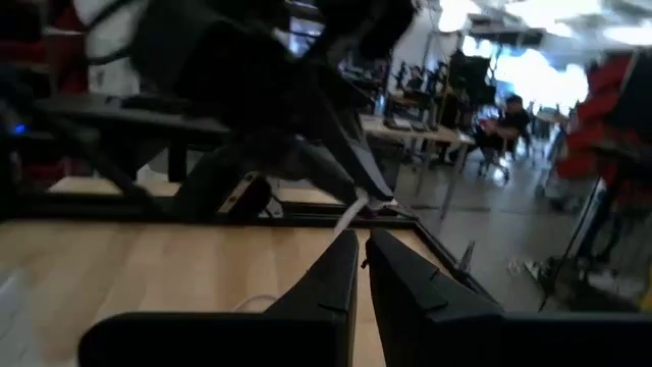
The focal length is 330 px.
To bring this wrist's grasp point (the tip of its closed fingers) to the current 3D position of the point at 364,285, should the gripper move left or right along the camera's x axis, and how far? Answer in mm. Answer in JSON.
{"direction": "right", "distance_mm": 43}

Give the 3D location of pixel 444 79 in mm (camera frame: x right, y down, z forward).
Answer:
(1254, -1136, 3561)

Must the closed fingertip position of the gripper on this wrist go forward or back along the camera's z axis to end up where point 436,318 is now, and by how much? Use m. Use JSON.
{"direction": "back", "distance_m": 0.056}

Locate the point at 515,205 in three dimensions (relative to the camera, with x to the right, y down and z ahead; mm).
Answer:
(2097, 248, 3667)

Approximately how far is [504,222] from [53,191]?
342.5 centimetres

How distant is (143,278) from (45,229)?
20.9cm

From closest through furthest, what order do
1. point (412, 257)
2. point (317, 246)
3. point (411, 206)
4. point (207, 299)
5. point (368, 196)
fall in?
point (412, 257) → point (368, 196) → point (207, 299) → point (317, 246) → point (411, 206)

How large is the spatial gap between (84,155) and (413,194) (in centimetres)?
321.6

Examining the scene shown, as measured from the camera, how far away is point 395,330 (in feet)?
0.24

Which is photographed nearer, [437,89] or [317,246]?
[317,246]

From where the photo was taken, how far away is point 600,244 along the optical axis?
2.34m

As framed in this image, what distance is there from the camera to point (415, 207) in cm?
317.4

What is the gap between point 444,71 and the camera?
140.57 inches

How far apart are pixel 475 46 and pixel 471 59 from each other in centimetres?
122.4

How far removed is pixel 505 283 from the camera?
7.303 feet

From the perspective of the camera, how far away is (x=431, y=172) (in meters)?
4.24

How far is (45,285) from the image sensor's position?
40.7cm

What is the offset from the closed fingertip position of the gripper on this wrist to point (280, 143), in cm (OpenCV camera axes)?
(-3.9, -4.2, 8.0)

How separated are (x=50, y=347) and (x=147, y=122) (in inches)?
26.43

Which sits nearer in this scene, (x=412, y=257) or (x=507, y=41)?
(x=412, y=257)

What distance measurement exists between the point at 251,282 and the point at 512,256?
2677mm

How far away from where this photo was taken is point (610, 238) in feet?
7.54

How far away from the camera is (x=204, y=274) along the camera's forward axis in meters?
0.47

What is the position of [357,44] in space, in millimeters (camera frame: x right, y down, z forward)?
(16, -83, 195)

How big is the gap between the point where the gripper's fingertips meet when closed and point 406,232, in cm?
60.5

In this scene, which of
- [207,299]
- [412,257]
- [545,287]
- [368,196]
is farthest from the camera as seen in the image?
[545,287]

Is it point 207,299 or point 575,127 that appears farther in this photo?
point 575,127
